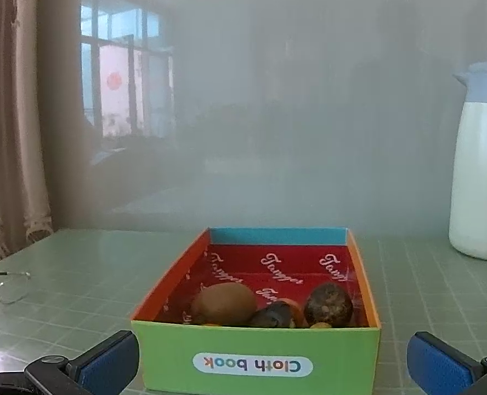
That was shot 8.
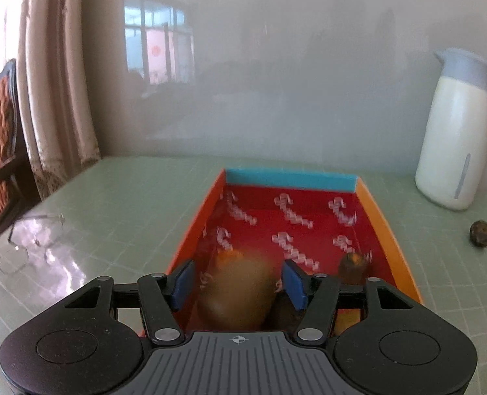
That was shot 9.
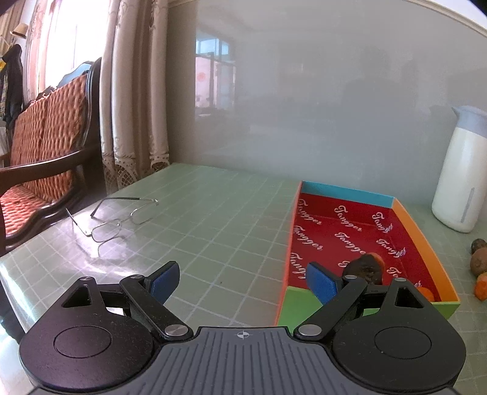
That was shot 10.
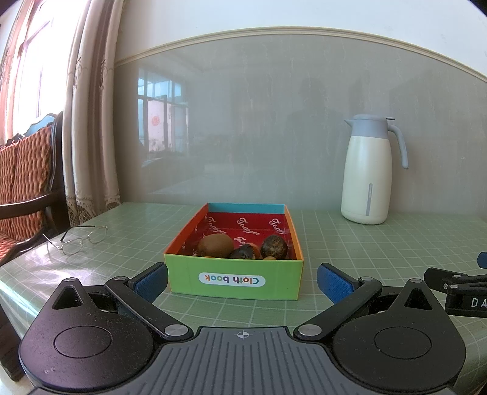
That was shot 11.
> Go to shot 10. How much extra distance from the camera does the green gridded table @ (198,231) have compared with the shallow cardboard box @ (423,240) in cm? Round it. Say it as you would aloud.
eleven centimetres
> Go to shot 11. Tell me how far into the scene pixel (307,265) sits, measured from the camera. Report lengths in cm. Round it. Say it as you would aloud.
thirty-four centimetres
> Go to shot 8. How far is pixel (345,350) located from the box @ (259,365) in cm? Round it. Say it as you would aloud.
six centimetres
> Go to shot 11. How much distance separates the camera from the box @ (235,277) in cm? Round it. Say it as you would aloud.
twenty-five centimetres
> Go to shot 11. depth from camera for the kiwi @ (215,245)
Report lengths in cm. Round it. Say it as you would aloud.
thirty-two centimetres
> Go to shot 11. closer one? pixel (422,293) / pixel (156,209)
pixel (422,293)
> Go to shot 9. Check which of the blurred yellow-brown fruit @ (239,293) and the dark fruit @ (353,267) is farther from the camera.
the dark fruit
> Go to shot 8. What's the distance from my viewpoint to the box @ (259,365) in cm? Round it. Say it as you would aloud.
twenty-five centimetres
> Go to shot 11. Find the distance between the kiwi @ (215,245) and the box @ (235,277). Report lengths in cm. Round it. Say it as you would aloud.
eight centimetres
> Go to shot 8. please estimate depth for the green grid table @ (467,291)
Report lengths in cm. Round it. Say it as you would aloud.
thirty-nine centimetres
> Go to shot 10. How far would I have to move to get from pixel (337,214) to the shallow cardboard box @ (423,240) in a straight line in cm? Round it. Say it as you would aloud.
sixteen centimetres
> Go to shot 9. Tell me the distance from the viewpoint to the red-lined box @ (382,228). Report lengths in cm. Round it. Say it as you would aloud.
nineteen centimetres
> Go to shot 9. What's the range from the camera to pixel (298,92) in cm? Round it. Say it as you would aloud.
forty-one centimetres
